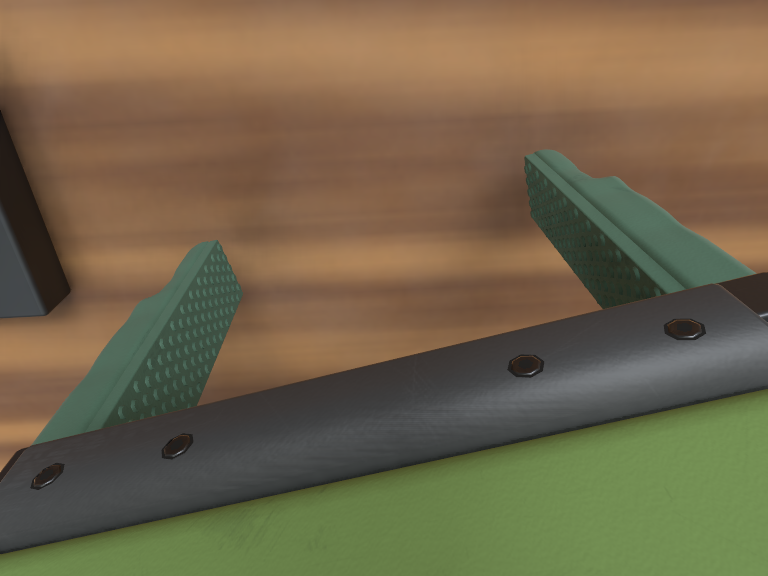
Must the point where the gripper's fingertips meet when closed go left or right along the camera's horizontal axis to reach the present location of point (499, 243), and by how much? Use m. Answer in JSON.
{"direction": "right", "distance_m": 0.050}

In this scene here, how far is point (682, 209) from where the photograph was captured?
0.669 ft

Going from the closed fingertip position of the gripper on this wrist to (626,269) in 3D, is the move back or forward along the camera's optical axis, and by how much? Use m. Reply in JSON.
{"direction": "back", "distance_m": 0.078}

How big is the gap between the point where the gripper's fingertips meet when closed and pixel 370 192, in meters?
0.020

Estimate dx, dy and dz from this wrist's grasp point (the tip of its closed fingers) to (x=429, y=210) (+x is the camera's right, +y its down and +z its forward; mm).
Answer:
(21, -9, 16)

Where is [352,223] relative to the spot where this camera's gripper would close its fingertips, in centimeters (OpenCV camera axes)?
(-0.9, -0.4, 1.8)

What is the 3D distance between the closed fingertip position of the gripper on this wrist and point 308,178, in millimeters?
33

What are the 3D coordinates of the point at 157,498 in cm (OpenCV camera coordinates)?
(-2.9, 2.7, 6.6)

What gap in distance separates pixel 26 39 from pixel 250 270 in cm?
10.6

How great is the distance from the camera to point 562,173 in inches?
5.89

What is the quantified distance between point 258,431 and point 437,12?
0.151 metres

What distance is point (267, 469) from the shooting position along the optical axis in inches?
2.55

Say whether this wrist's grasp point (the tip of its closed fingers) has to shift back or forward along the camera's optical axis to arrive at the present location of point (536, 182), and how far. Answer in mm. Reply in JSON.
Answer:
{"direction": "back", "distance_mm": 20}

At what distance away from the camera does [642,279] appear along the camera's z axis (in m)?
0.100

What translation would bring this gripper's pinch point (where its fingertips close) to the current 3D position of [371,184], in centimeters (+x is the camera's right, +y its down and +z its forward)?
(-0.2, -1.8, 1.1)

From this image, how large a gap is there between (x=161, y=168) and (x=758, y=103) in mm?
219

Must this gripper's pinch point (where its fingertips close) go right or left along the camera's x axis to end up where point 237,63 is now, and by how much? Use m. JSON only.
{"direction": "left", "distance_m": 0.046}

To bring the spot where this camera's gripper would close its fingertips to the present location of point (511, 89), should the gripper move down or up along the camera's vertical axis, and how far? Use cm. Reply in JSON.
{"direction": "up", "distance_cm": 4.8}

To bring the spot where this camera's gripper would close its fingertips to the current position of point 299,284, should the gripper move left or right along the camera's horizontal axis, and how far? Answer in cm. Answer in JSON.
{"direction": "left", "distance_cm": 3.2}

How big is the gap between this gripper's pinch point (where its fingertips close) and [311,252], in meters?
0.036
